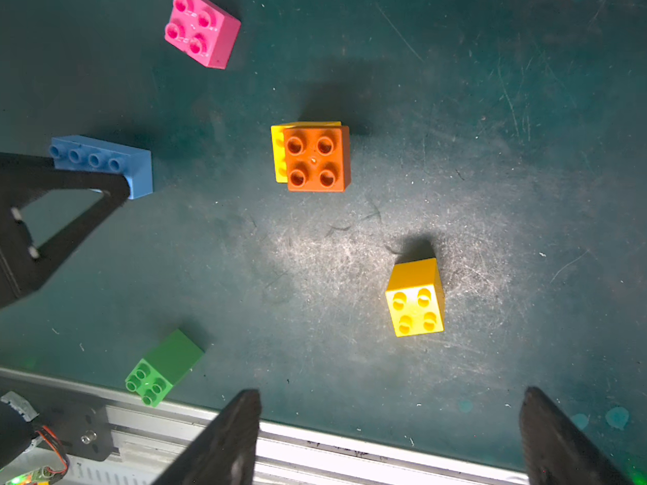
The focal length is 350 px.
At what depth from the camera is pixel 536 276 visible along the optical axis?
0.735ft

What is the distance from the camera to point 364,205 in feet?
0.812

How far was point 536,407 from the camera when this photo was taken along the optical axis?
0.082 meters

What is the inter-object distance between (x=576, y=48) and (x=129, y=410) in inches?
18.85

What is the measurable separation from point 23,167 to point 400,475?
1.126ft

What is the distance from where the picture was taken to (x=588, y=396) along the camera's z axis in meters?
0.241

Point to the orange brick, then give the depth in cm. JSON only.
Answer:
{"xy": [317, 158], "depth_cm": 18.6}

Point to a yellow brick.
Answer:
(277, 152)

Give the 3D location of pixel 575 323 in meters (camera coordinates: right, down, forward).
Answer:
(0.180, 0.054, 0.226)

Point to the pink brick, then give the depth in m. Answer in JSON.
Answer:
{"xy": [202, 28], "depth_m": 0.219}

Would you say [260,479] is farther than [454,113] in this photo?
Yes

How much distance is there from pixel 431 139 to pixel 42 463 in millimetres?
509

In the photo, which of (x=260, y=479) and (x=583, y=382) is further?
(x=260, y=479)

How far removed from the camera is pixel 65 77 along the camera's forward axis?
290mm

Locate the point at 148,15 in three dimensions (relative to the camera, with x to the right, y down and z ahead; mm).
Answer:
(-119, -148, 253)

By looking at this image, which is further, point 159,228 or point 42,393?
point 42,393

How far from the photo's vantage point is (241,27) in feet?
0.768

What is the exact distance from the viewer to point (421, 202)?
0.233 m

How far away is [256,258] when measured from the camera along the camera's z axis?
29.1cm

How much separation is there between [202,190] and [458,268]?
20.3 centimetres

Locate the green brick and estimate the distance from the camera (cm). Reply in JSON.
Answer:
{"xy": [163, 367], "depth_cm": 31.3}
